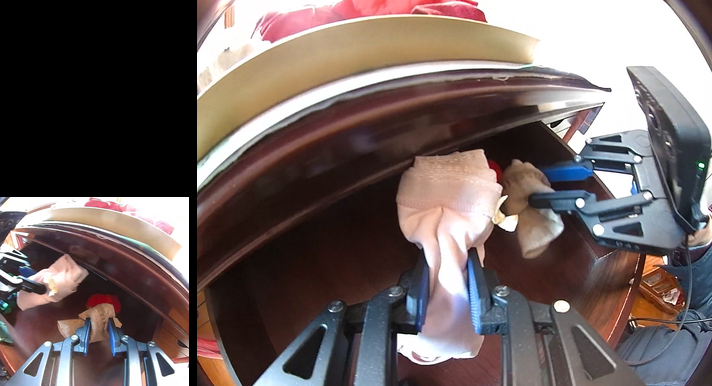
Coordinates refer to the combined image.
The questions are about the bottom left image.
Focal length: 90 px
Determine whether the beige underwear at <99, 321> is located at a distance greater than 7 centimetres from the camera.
yes
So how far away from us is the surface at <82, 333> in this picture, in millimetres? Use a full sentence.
The surface at <82, 333> lies at roughly 76 millimetres from the camera.
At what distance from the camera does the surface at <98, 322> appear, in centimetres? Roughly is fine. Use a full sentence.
Measured from the camera, the surface at <98, 322> is 10 centimetres away.
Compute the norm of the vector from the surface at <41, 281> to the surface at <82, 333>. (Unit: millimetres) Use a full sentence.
The distance separating the surface at <41, 281> and the surface at <82, 333> is roughly 96 millimetres.
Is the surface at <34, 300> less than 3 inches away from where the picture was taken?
no
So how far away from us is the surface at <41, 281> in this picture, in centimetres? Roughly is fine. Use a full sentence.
The z-distance from the camera to the surface at <41, 281> is 12 centimetres.
